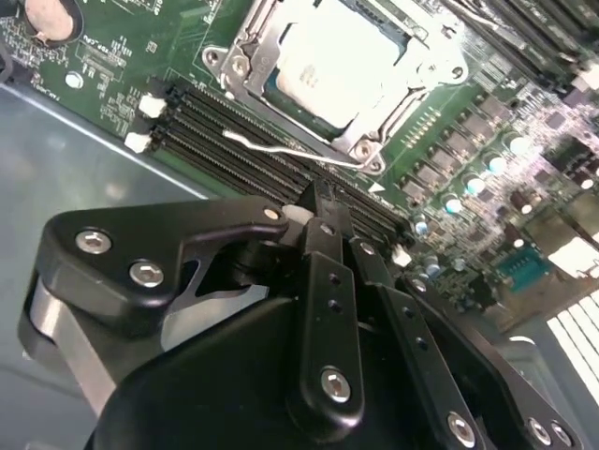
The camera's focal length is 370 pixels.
What depth does the camera see the cpu cover at x=402, y=98 at? Answer: about 6.6 inches
Report the depth value at the round coin battery at x=47, y=19. Answer: about 6.2 inches
The cpu cover at x=402, y=98 is how far from the surface at x=478, y=162? Answer: about 2.1 inches
Depth of the surface at x=224, y=378 from the viewer? Answer: about 2.4 inches
Which has the larger depth value, the surface at x=478, y=162 or the surface at x=45, y=263? Answer: the surface at x=478, y=162
Guess how far the surface at x=404, y=437 is from the lens. Answer: about 2.6 inches
how far away is the surface at x=433, y=408 from the camera in this shot Answer: about 2.6 inches
